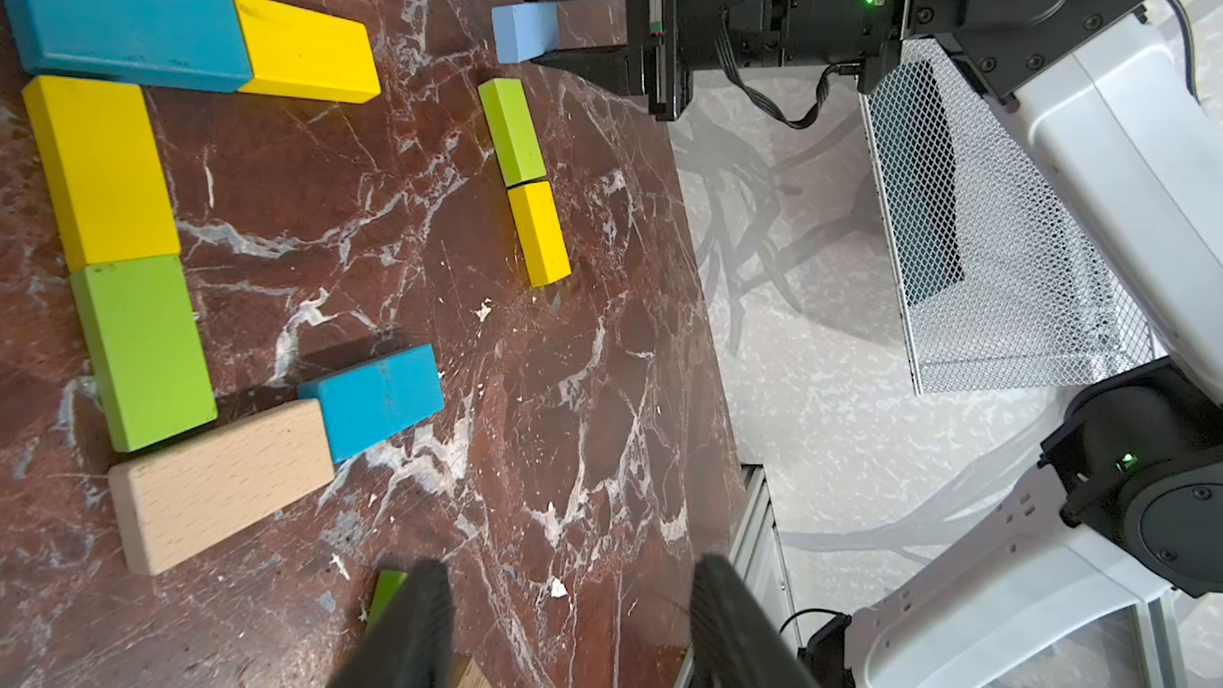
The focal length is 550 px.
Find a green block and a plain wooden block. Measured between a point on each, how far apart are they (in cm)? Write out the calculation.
Green block: at (134, 306), depth ≈ 16.0 cm
Plain wooden block: at (216, 481), depth ≈ 16.9 cm
Difference in the image plane ≈ 5.4 cm
Depth difference = 16.9 − 16.0 = 0.9 cm
Distance = √(difference in the image plane² + depth difference²) = √(5.4² + 0.9²) = 5.5 cm
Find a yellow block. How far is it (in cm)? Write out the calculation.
Location: (309, 53)
Edge pixels: (246, 43), (373, 56)
Size in pixels = √((373 − 246)² + (56 − 43)²) = 128 px
Actual size ≈ 5.5 cm
Distance = focal length × actual size ÷ size in pixels = 550 × 5.5 ÷ 128 = 23.6 cm
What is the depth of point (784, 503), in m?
0.752
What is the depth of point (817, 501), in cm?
73.1
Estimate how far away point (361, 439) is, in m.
0.214
